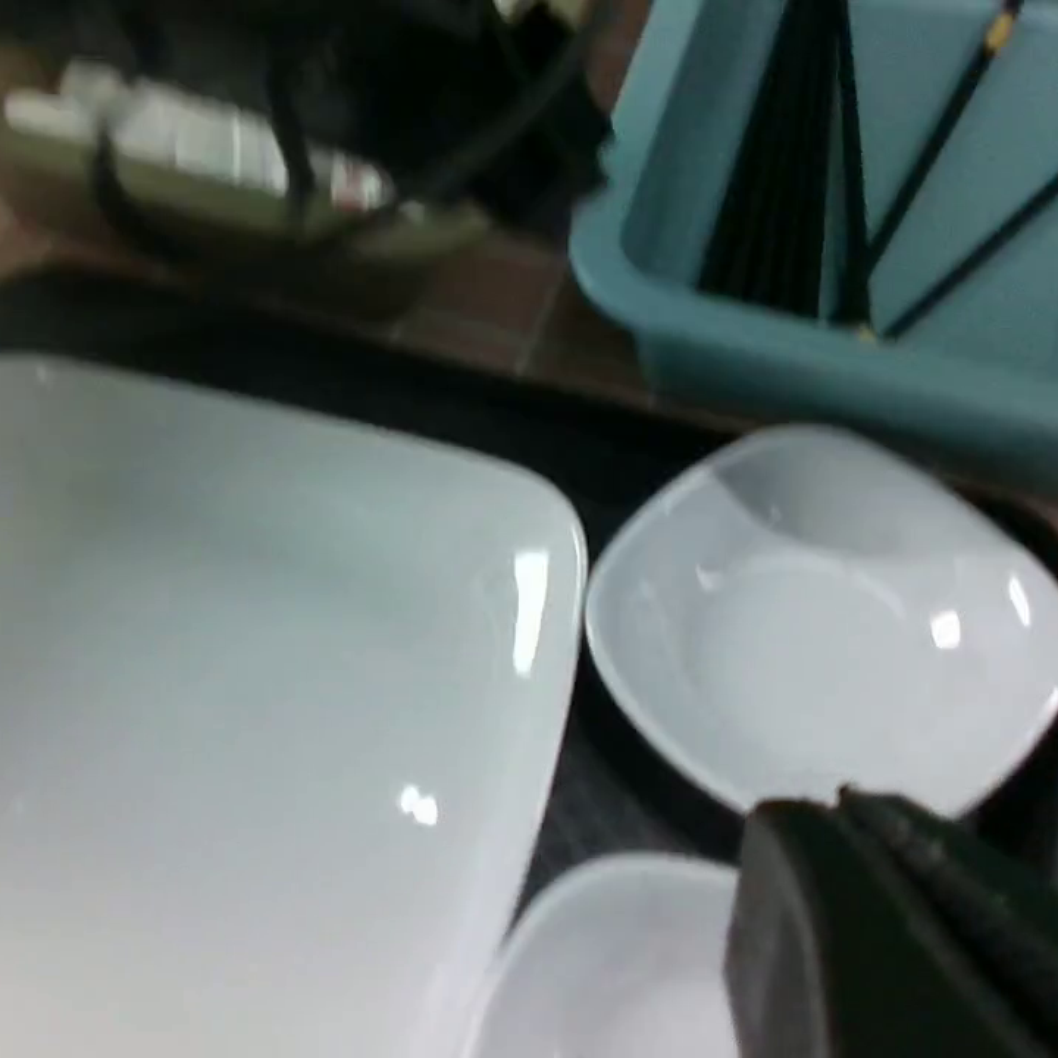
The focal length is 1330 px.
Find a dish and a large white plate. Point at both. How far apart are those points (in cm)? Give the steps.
Dish: at (830, 629), depth ~ 41.9 cm
Large white plate: at (119, 805), depth ~ 40.5 cm
Offset in the image plane ~ 22.7 cm
Depth offset = 41.9 - 40.5 = 1.4 cm
Distance = sqrt(offset in the image plane**2 + depth offset**2) = sqrt(22.7**2 + 1.4**2) = 22.7 cm
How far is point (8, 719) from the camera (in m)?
0.419
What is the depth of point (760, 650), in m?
0.418
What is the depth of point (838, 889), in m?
0.093
